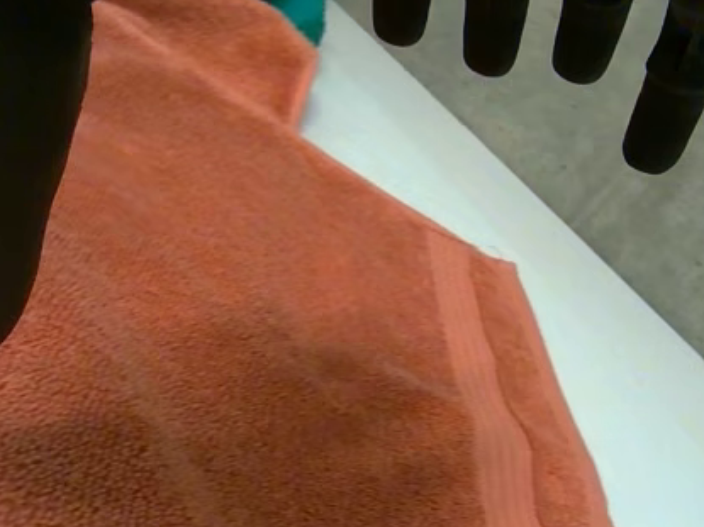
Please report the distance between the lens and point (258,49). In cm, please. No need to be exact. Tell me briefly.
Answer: Close to 43 cm.
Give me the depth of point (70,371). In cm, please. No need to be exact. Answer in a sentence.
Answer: I'd estimate 17 cm.
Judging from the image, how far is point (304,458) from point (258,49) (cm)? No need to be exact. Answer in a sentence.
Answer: My estimate is 30 cm.
